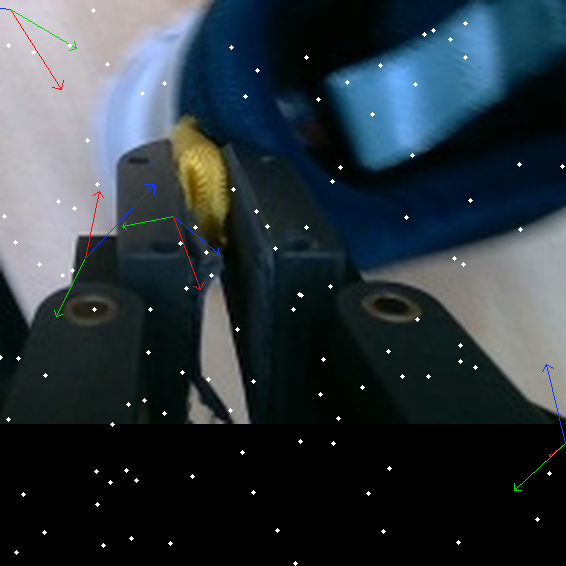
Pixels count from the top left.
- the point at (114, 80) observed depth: 19.9 cm
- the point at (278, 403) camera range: 8.2 cm
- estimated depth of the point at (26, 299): 20.2 cm
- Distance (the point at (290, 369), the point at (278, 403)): 0.5 cm
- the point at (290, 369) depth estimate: 8.1 cm
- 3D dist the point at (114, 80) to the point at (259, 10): 10.1 cm
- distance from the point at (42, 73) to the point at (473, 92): 13.6 cm
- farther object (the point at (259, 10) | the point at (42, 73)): The point at (42, 73)
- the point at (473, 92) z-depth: 10.7 cm
